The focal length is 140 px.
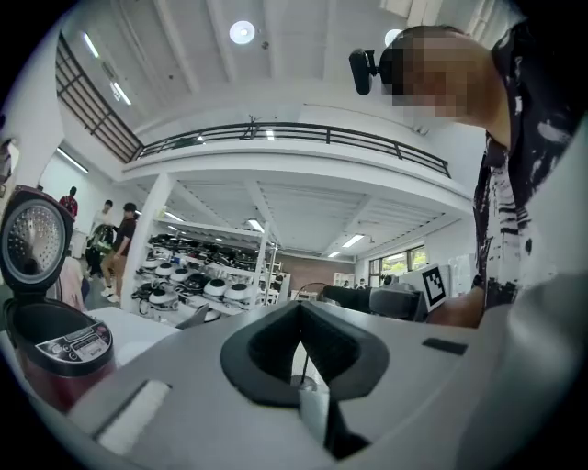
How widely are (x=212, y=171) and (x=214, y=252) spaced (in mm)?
1168

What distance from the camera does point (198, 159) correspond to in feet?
5.829

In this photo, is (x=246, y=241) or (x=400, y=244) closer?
(x=246, y=241)

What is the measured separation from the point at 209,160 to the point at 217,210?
8.303ft

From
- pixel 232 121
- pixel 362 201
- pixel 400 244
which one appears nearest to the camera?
pixel 362 201

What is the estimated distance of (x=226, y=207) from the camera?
3615 millimetres

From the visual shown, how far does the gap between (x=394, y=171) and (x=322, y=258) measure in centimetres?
579.8

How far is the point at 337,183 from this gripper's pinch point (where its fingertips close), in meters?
1.783

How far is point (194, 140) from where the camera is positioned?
237.4 centimetres

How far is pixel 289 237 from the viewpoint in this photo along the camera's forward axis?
540.2 centimetres

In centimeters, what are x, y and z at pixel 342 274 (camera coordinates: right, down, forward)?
(232.5, 214.0, 665.3)

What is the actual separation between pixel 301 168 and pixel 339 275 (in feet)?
20.384

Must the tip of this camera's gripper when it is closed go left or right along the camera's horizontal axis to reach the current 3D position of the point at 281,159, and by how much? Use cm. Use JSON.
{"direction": "left", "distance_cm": 19.4}

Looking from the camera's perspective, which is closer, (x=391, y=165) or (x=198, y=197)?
(x=391, y=165)

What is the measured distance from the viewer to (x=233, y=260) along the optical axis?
4.852 ft

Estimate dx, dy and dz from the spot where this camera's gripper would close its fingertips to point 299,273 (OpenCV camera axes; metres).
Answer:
(0.142, 1.983, 6.694)

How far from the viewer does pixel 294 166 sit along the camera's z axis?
1.627 meters

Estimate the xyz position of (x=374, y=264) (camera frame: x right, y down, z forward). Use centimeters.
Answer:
(345.8, 142.8, 559.2)

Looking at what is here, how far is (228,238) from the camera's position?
2.093 m

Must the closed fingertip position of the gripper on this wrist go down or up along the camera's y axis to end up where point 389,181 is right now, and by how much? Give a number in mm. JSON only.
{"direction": "up", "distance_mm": 719}

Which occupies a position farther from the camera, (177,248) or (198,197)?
(198,197)

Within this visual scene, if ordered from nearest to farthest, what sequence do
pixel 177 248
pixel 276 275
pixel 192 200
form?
pixel 177 248
pixel 192 200
pixel 276 275

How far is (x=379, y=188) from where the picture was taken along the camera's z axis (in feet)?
5.237

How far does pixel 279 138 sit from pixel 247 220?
2.001 metres

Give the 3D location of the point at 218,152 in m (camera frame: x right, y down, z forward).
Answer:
(-1.150, -1.183, 1.732)

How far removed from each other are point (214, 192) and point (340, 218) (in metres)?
3.016

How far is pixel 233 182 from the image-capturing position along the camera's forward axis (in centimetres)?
248.0
